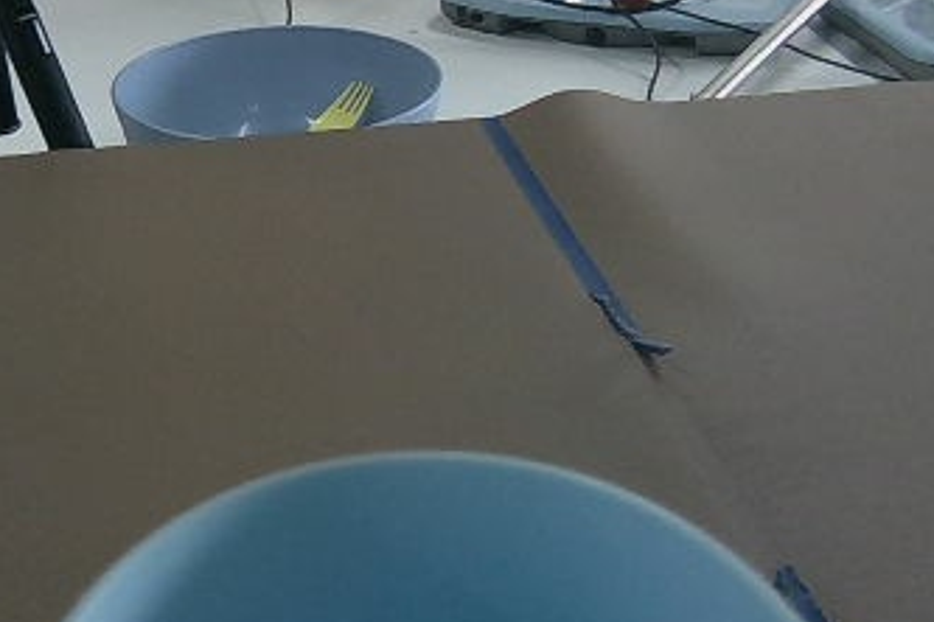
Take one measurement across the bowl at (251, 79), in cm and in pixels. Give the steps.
Real size ≈ 19.7 cm
Edge pixels: (112, 95), (436, 65)
Size in pixels = √((436 - 112)² + (95 - 65)²) = 325 px
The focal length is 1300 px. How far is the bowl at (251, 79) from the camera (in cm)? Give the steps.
Distance = focal length × real size / size in pixels = 1300 × 19.7 / 325 = 78.8 cm
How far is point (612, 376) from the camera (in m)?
0.477
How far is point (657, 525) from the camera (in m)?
0.203
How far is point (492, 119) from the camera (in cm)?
68.8
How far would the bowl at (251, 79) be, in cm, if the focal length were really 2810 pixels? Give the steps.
Distance = focal length × real size / size in pixels = 2810 × 19.7 / 325 = 170.3 cm
